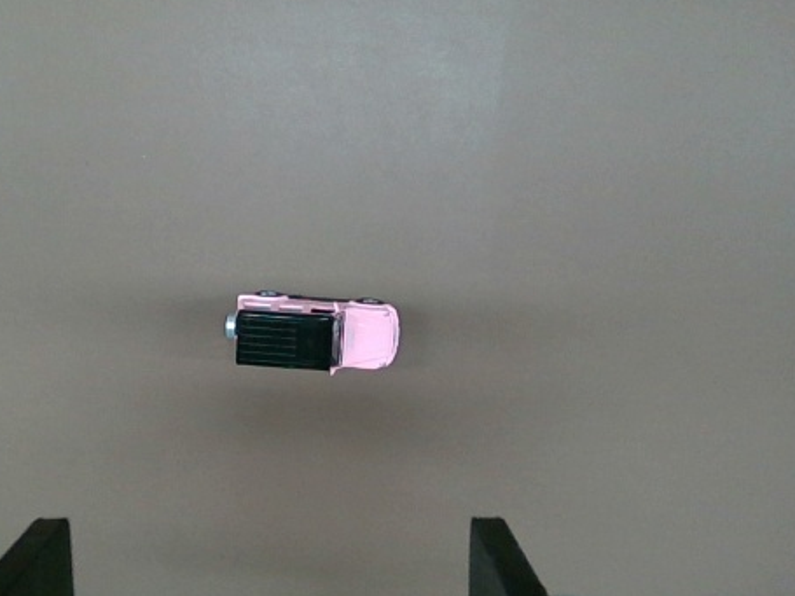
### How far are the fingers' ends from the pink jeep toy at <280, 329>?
Approximately 33.0cm.

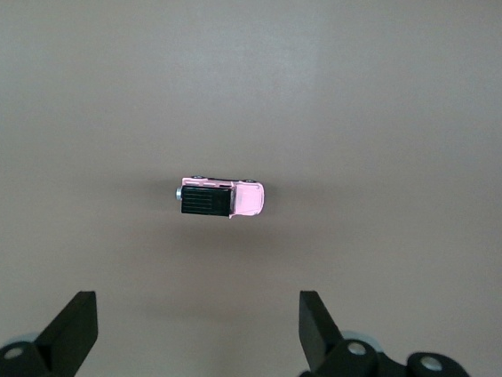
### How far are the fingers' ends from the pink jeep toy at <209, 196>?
Approximately 33.0cm.

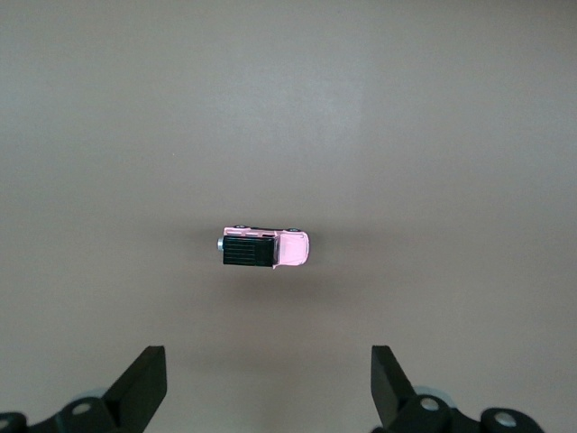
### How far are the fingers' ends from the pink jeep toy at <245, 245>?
Approximately 32.6cm.

